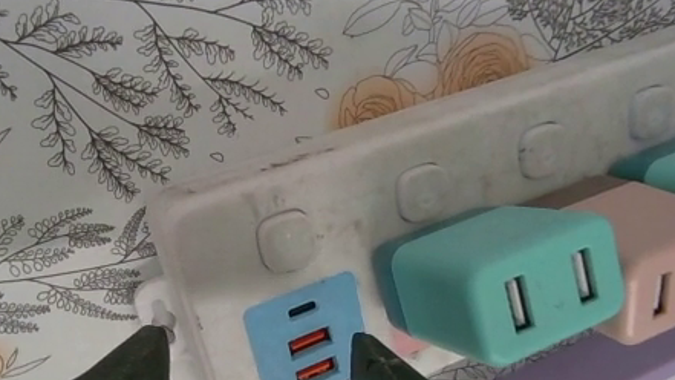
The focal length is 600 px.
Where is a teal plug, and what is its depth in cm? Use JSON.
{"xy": [492, 284], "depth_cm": 12.7}
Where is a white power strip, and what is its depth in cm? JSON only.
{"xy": [267, 227], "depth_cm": 15.7}
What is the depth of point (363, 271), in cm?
16.9
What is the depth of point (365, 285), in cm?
17.1
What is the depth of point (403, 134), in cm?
16.4
